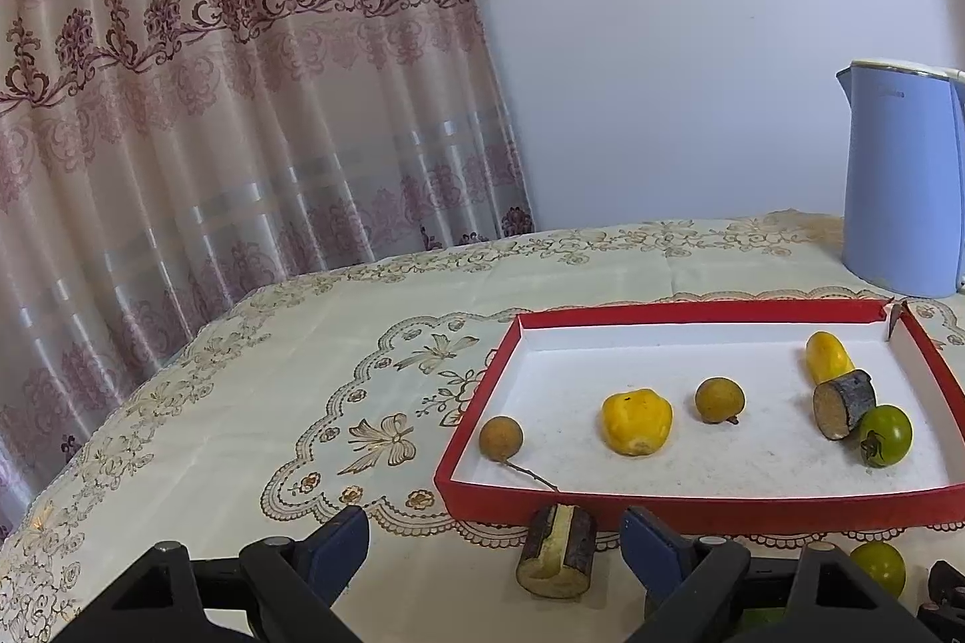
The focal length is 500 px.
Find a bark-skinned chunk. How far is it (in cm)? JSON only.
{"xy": [557, 560], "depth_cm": 21.0}
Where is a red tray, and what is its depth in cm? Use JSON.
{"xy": [712, 509], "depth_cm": 21.5}
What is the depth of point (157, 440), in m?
0.444
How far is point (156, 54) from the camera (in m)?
0.635
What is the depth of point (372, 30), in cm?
92.4
